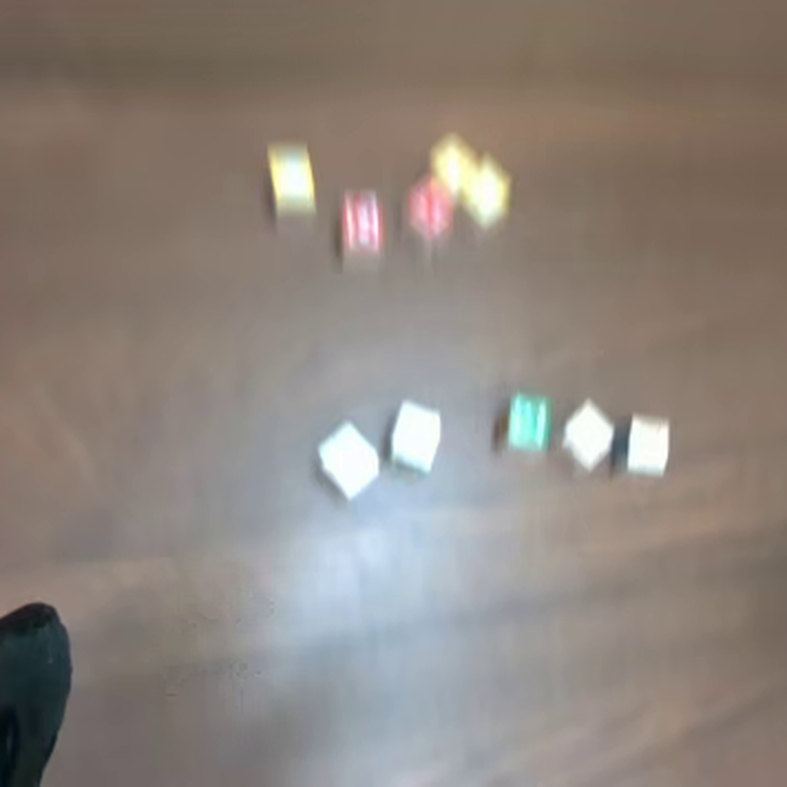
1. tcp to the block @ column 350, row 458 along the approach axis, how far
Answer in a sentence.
Only counting the approach direction, the block @ column 350, row 458 is forward of the fingertip plane by 0.343 meters.
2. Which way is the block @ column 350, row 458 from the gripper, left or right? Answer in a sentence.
The lateral correction needed for the block @ column 350, row 458 is to the left.
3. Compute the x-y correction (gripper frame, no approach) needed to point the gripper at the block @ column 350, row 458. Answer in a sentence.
Aligning the claw with the block @ column 350, row 458 in the gripper's frame takes 0.057 meters to the left and 0.181 meters down.
